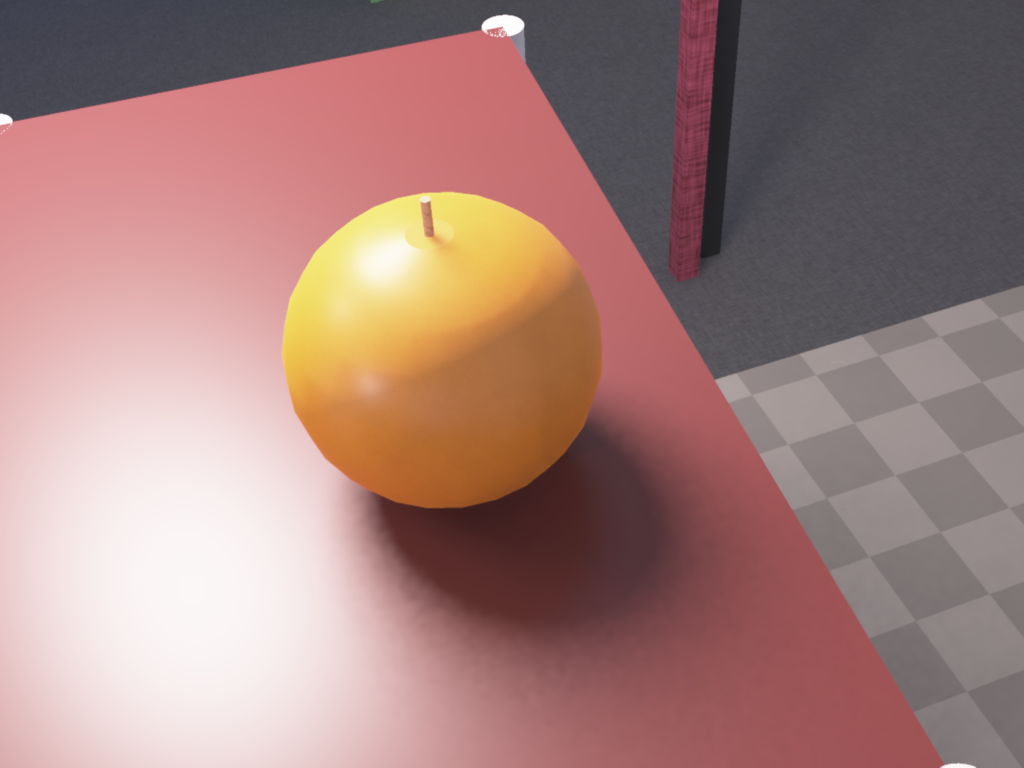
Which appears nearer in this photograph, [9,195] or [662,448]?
[662,448]

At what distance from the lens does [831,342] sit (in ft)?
5.77

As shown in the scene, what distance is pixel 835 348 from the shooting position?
0.81m

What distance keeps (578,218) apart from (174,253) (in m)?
0.14

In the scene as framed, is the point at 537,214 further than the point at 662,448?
Yes

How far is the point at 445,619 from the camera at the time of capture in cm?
30.5

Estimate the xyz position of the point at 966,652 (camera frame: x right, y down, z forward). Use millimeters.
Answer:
(239, 141, 649)

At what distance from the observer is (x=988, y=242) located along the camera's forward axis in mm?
1897

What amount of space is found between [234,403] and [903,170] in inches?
73.32

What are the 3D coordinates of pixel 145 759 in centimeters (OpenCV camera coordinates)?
(-8.4, 8.6, 28.2)

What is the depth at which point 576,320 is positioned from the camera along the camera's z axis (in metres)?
0.30

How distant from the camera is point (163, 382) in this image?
37.0cm

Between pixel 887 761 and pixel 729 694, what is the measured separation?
37 millimetres

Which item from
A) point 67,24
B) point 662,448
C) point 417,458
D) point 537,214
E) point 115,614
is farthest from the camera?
point 67,24

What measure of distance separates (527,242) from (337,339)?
2.02 inches

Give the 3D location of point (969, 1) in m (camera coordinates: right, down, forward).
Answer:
(0.895, -0.748, 2.417)

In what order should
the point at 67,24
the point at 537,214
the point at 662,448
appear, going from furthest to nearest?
1. the point at 67,24
2. the point at 537,214
3. the point at 662,448

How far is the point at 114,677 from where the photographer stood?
29.8 centimetres

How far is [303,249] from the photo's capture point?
0.41m

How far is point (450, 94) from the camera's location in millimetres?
475

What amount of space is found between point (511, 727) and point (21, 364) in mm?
197

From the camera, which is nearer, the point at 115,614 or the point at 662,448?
the point at 115,614

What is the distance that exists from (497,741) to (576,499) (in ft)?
0.24
